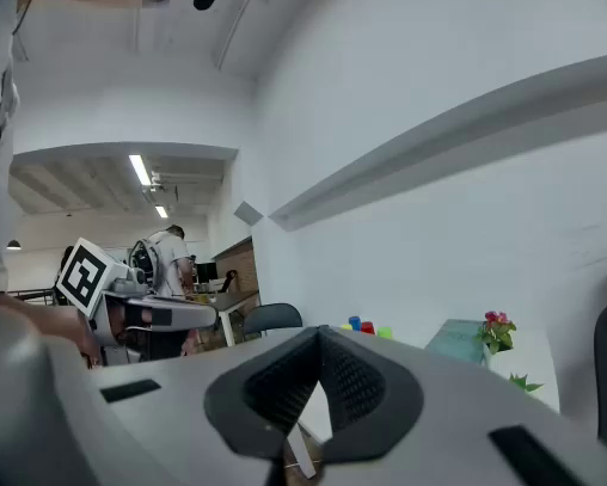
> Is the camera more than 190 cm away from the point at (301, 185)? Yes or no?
no
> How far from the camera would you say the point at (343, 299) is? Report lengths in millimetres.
1034 mm
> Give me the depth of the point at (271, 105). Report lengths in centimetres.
128.6 cm
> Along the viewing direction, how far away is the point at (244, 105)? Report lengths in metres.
1.543 m
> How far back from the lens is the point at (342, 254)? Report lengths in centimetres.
101.5 cm
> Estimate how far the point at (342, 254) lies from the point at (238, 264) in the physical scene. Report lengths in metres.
2.749 m
